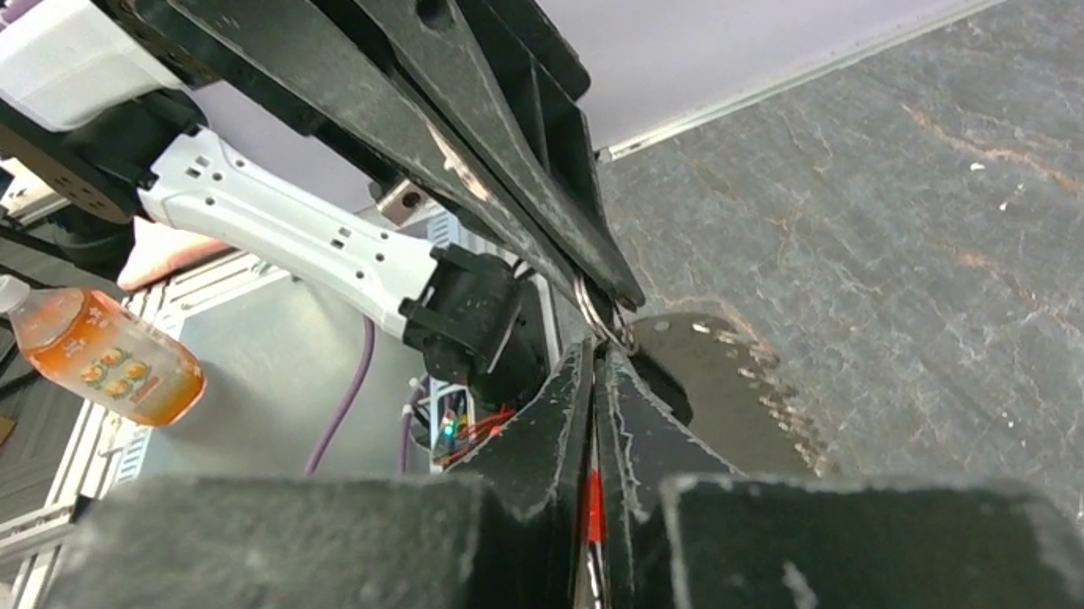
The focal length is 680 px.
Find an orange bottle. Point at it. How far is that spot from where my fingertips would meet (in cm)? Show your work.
Where the fingertips would meet: at (593, 356), depth ~ 15.0 cm
Orange bottle: at (96, 356), depth ~ 62.6 cm
Forward = object depth - fingertip depth = 62.6 - 15.0 = 47.6 cm
Right of the fingertips ~ -46.6 cm
Down from the fingertips ~ 5.5 cm
Straight-line distance = sqrt(forward**2 + right**2 + down**2) = sqrt(47.6**2 + (-46.6)**2 + 5.5**2) = 66.8 cm
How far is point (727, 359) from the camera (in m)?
0.533
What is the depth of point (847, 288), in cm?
53.7
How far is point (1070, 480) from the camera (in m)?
0.407
